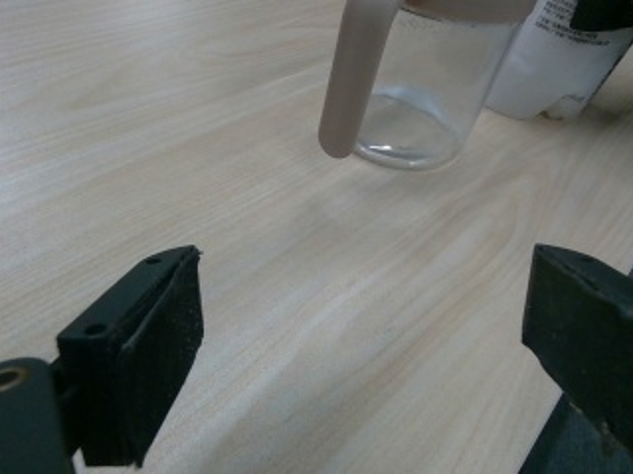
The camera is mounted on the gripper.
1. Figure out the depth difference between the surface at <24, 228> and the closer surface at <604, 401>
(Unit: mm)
I'd say 96 millimeters.
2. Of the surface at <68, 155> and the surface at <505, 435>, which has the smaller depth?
I'd say the surface at <505, 435>.
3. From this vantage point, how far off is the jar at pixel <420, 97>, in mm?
Depth: 191 millimeters.
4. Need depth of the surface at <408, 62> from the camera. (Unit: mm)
That's 179 millimeters.
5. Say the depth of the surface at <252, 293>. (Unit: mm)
The depth is 161 millimeters.
